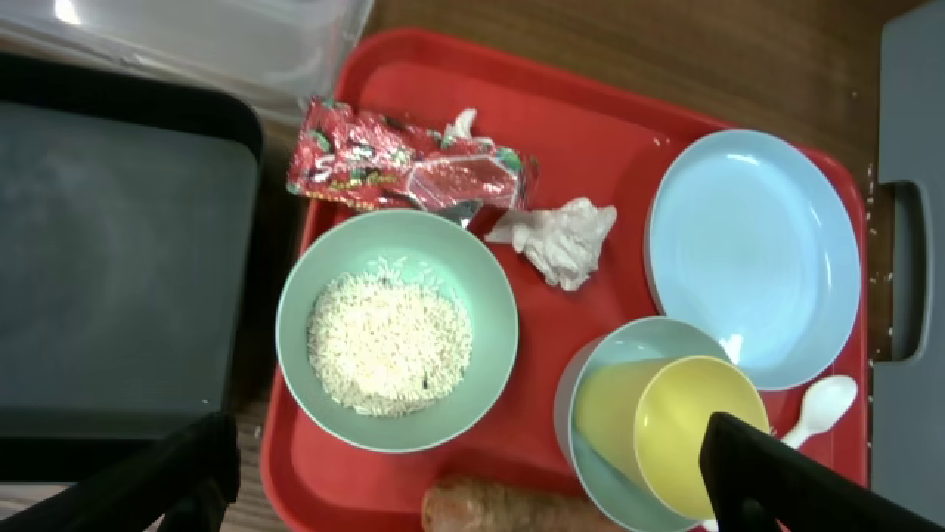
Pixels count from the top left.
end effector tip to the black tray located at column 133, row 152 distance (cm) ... 26
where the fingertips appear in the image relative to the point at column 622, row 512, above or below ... above
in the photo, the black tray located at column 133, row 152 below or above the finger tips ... above
